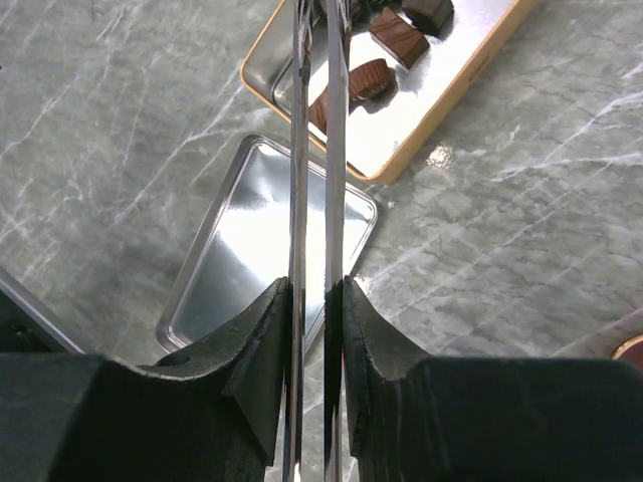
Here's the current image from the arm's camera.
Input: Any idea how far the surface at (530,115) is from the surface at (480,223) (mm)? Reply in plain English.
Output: Straight-line distance, the surface at (530,115) to the surface at (480,223): 72 mm.
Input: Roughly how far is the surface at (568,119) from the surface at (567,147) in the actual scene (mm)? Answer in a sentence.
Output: The 3D distance between the surface at (568,119) and the surface at (567,147) comes to 16 mm.
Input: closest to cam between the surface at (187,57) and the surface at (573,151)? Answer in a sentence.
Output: Between the surface at (187,57) and the surface at (573,151), the lens is nearest to the surface at (573,151).
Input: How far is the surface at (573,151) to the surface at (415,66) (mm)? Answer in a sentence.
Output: The direct distance between the surface at (573,151) and the surface at (415,66) works out to 111 mm.
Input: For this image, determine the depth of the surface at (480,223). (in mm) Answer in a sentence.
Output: From the viewpoint of this photo, the surface at (480,223) is 255 mm away.
